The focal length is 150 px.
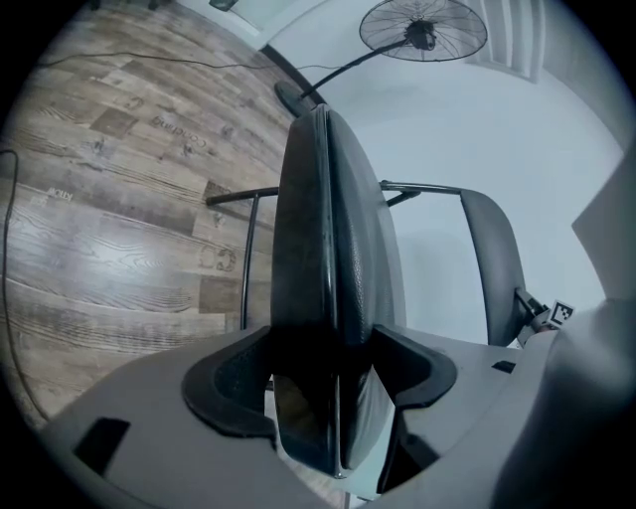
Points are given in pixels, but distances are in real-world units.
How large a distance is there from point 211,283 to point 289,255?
390 mm

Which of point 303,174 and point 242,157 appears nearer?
point 303,174

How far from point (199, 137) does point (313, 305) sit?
0.64m

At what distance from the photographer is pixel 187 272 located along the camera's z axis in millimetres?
308

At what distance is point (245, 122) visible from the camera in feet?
1.66

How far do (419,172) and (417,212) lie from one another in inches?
9.49

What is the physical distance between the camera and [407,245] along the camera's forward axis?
648 mm

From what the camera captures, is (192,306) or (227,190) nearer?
(192,306)

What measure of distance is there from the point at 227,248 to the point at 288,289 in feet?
1.36

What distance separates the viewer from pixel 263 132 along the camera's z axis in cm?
59.0

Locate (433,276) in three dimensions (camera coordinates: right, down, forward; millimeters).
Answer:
(481, 97, 556)

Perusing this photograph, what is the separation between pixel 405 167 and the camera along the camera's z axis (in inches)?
28.09

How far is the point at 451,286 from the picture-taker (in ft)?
1.65

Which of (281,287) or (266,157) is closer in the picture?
(281,287)

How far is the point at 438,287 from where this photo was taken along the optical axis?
0.53 m

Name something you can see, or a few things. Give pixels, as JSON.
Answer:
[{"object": "backrest", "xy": [495, 269]}]

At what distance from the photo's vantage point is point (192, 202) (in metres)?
0.34

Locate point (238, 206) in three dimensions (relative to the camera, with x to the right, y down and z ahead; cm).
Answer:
(-28.0, -16.2, 45.7)
